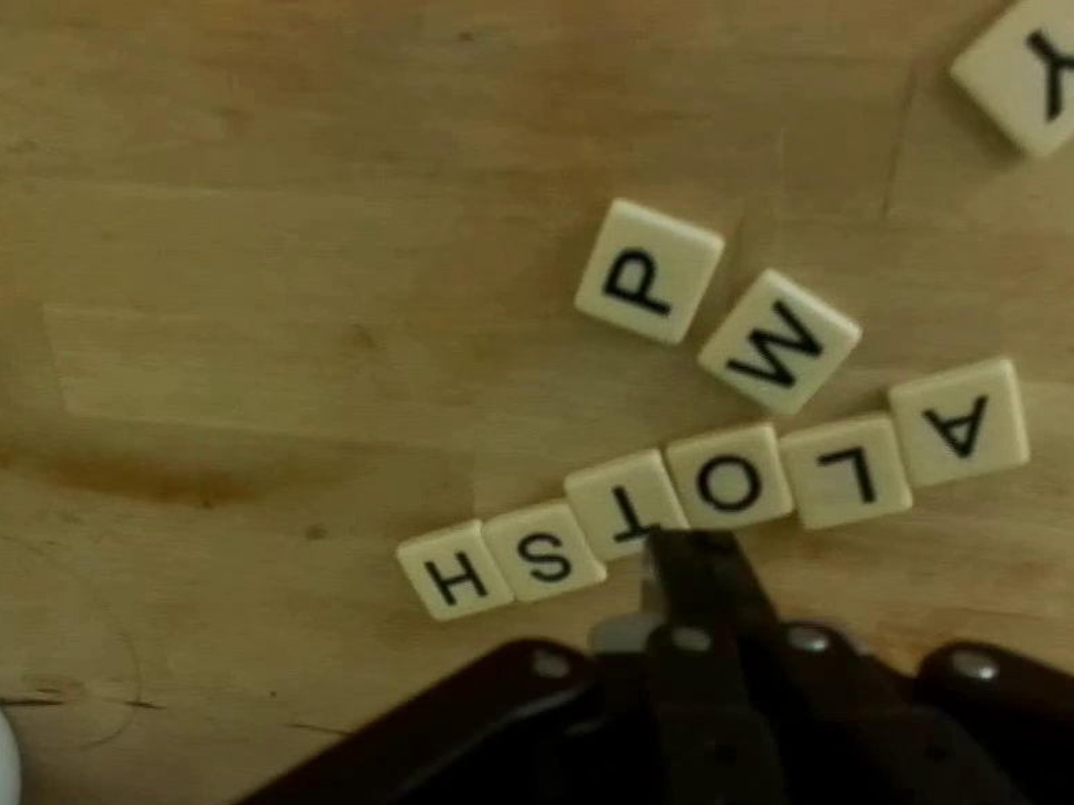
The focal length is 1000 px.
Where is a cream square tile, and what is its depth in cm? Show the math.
Pixel: (840, 456)
Endpoints: (792, 486), (899, 458)
Apparent size = √((899 − 792)² + (486 − 458)²) = 111 px
True size ≈ 1.8 cm
Depth = focal length × true size ÷ apparent size = 1000 × 1.8 ÷ 111 = 16.2 cm
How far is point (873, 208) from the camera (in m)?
0.152
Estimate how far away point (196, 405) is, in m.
0.192
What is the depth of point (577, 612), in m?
0.203
